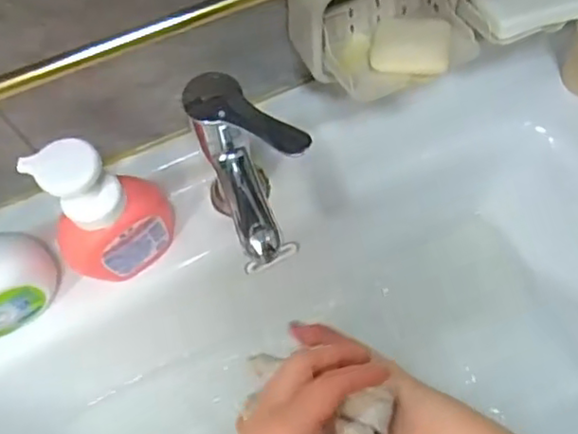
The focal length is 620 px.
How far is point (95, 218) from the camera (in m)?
0.465
